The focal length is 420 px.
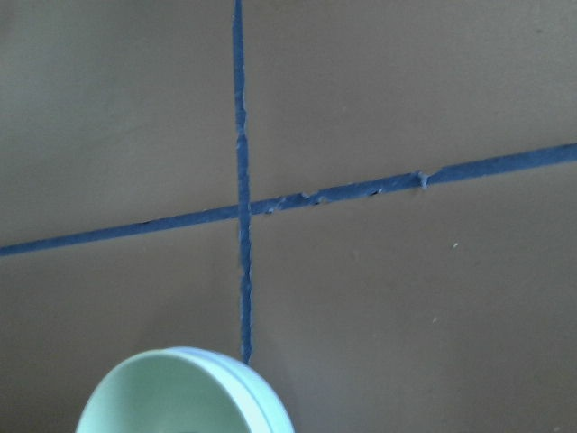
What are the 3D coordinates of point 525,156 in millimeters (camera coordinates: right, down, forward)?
(133, -33, 236)

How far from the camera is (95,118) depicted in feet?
1.327

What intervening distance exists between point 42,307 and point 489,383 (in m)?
0.380

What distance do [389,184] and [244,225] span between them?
0.110 metres

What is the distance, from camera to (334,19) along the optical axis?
0.306 metres

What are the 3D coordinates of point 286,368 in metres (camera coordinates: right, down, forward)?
(-0.002, 0.102, 0.277)

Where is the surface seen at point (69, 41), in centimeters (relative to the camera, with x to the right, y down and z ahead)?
(-23.5, -18.6, 44.4)

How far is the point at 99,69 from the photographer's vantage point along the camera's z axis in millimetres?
414

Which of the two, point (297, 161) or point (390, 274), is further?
point (297, 161)

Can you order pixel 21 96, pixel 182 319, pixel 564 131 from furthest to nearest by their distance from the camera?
pixel 21 96 → pixel 182 319 → pixel 564 131

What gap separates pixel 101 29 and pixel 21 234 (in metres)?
0.225

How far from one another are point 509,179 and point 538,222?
28 mm

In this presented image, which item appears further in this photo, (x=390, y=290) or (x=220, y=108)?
(x=220, y=108)

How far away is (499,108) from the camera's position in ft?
0.807

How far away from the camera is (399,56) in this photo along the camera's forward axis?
27.9 centimetres

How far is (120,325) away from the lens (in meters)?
0.346

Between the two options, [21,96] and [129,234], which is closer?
[129,234]

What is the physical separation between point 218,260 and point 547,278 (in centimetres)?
21.3

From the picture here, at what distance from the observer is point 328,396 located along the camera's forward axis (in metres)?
0.262

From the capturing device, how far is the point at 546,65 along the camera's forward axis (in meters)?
0.239

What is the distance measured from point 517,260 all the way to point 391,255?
0.069 meters

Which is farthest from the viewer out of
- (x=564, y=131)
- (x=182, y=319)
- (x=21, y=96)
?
(x=21, y=96)

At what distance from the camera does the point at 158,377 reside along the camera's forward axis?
271 mm
